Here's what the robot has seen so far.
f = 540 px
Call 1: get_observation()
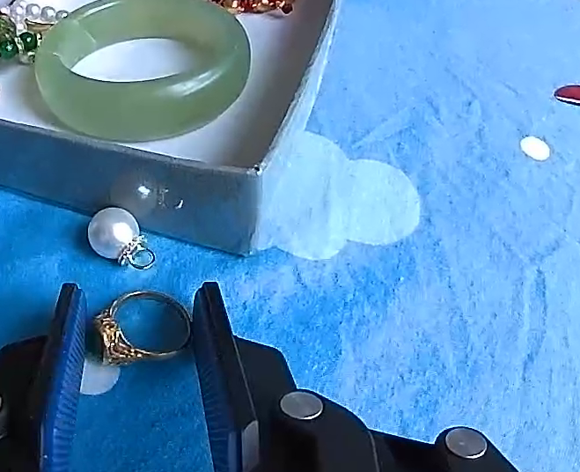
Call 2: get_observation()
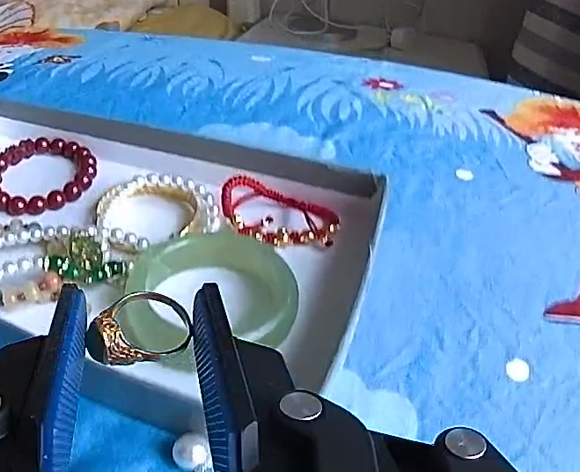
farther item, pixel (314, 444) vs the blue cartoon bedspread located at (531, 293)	The blue cartoon bedspread located at (531, 293).
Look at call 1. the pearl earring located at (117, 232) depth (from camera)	135 mm.
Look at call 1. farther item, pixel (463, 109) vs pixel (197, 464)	Pixel (463, 109).
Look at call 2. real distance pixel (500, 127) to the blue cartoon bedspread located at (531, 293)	210 mm.
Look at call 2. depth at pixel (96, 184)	327 mm.
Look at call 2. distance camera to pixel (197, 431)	192 mm.
